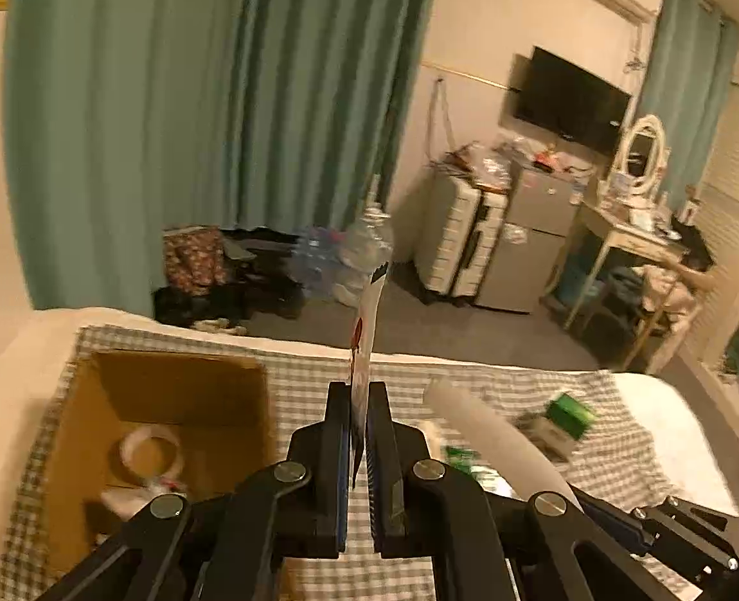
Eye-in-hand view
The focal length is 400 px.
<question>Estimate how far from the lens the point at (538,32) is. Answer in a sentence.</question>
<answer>The point at (538,32) is at a depth of 1.62 metres.</answer>
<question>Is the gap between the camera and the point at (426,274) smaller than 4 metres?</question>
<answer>Yes.</answer>
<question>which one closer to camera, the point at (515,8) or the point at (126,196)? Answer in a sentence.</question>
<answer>From the camera's viewpoint, the closer of the point at (515,8) and the point at (126,196) is the point at (126,196).</answer>
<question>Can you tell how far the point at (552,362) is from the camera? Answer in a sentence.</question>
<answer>From the viewpoint of this photo, the point at (552,362) is 1.89 metres away.</answer>
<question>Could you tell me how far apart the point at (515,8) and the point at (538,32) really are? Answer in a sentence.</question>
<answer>A straight line from the point at (515,8) to the point at (538,32) would be 0.18 metres long.</answer>
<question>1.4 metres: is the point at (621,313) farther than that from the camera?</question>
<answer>Yes.</answer>
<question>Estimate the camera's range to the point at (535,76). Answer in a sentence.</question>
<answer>Measured from the camera, the point at (535,76) is 1.72 metres away.</answer>
